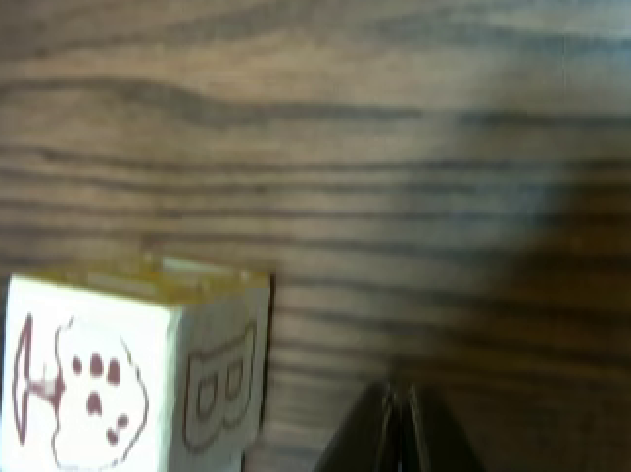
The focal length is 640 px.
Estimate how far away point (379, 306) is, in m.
0.108
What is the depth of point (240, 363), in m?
0.104
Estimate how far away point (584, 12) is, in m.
0.097
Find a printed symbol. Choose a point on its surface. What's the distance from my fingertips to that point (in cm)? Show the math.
Where the fingertips would meet: at (394, 416), depth ≈ 9.5 cm
Printed symbol: at (95, 394), depth ≈ 9.0 cm
Ahead = object depth − fingertip depth = 9.0 − 9.5 = -0.5 cm
Right of the fingertips ≈ -4.3 cm
Down from the fingertips ≈ -0.5 cm
Distance = √(ahead² + right² + down²) = √((-0.5)² + (-4.3)² + (-0.5)²) = 4.4 cm
